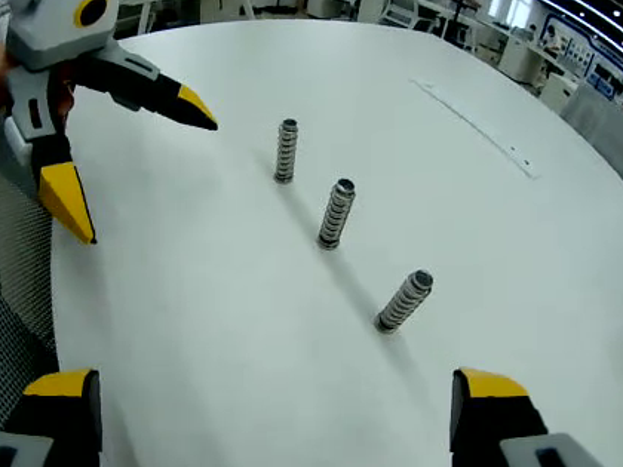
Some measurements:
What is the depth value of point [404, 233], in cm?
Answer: 26.5 cm.
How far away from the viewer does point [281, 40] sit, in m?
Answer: 0.579 m.
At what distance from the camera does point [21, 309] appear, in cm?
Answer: 16.4 cm.
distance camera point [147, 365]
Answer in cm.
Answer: 16.0 cm.
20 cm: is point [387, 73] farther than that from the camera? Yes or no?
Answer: Yes.
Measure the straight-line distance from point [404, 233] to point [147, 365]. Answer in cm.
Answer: 22.3 cm.
